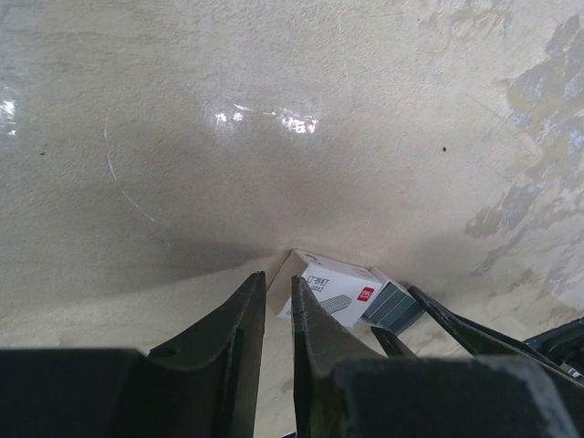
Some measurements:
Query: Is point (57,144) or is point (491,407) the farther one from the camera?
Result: Point (57,144)
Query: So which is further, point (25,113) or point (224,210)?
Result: Point (224,210)
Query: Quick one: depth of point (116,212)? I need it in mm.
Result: 121 millimeters
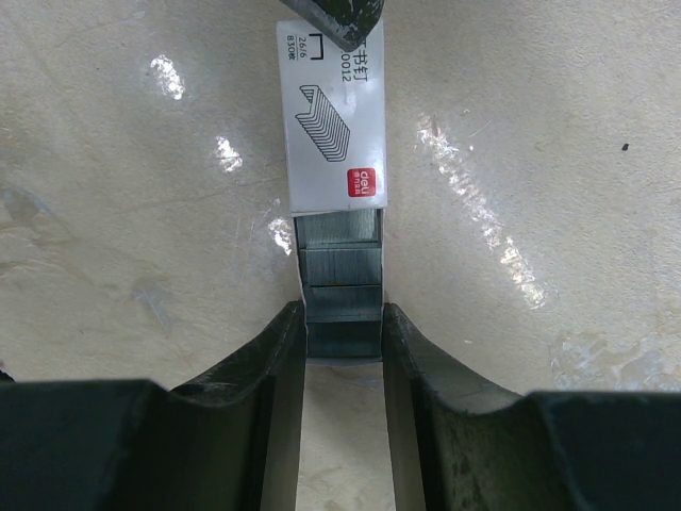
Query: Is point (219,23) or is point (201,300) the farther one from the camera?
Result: Point (201,300)
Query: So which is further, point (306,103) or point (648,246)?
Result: Point (648,246)
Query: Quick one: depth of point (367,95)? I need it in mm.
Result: 118 millimeters
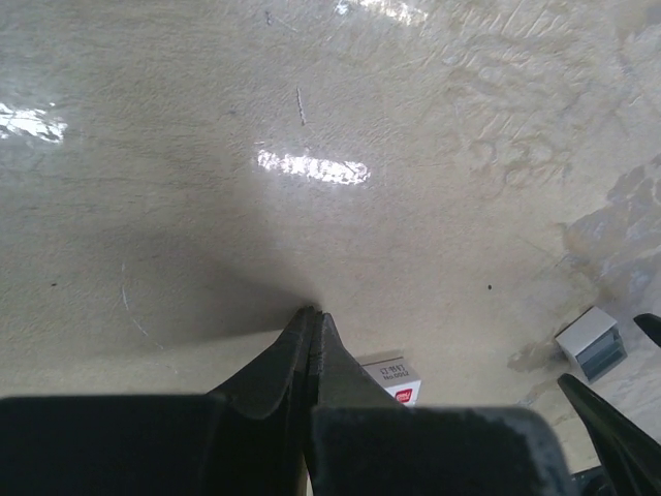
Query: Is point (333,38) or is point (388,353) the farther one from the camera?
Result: Point (388,353)
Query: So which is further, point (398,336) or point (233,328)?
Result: Point (398,336)
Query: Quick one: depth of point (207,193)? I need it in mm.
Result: 112 millimeters
